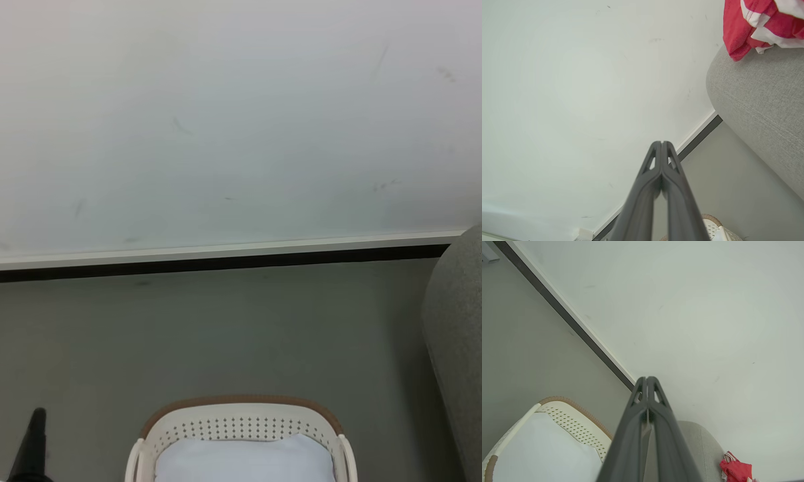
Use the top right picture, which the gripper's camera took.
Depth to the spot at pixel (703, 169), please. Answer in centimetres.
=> 69.2cm
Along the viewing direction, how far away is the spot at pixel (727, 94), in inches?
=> 12.2in
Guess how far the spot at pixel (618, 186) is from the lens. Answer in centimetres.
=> 87.2cm
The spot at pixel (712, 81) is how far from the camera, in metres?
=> 0.374m
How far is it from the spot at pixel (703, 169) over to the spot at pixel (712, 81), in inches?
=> 17.4in
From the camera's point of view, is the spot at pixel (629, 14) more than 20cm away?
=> Yes
